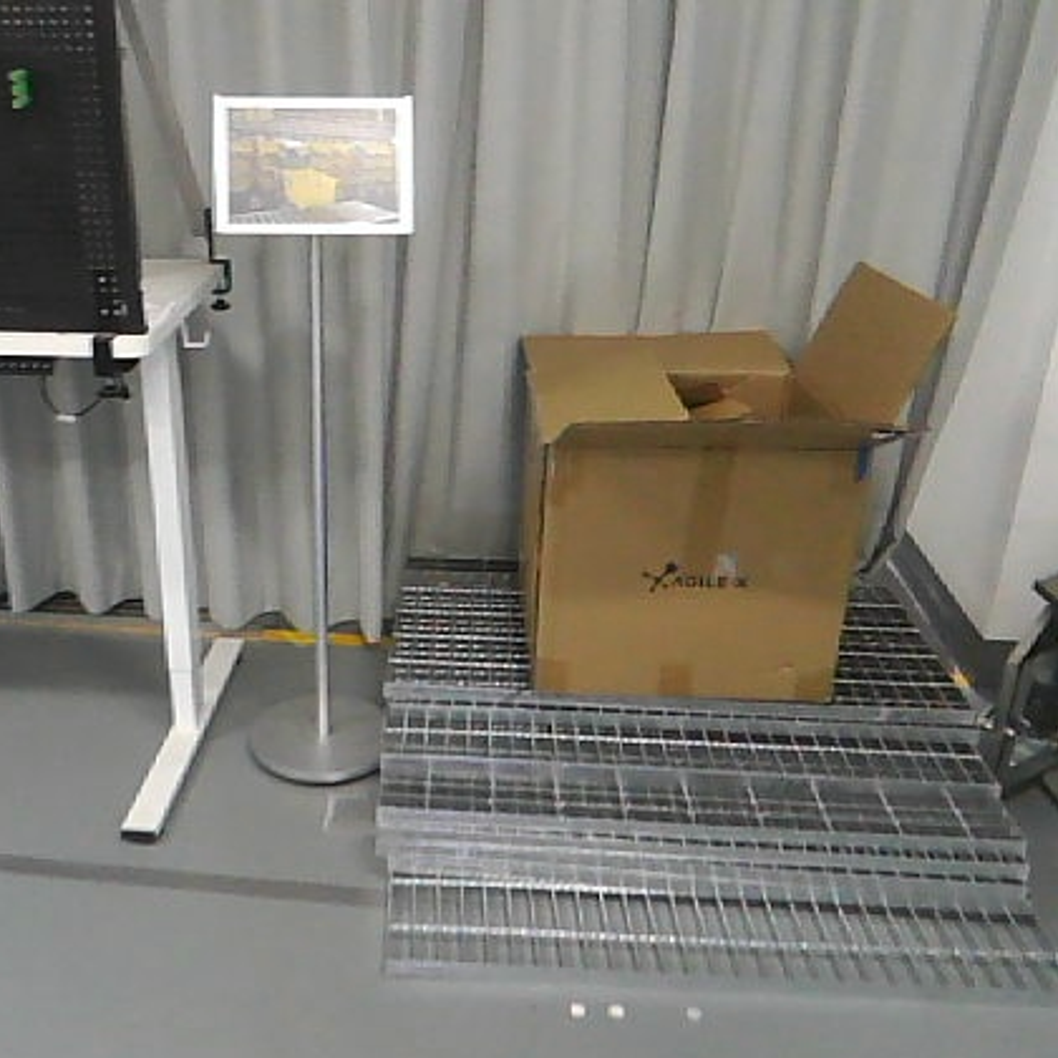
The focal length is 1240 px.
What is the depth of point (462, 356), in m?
2.55
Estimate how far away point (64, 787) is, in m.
2.22
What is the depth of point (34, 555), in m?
2.75
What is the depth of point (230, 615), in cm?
267.7
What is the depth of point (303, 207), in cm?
188.4
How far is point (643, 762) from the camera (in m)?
2.06
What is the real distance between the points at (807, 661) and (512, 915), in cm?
66.0
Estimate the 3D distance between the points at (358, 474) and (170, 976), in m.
1.13
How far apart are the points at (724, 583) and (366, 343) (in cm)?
86.8
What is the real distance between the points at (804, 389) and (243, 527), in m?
1.16
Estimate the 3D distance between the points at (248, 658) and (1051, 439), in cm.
161.5
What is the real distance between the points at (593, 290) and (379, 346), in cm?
44.1
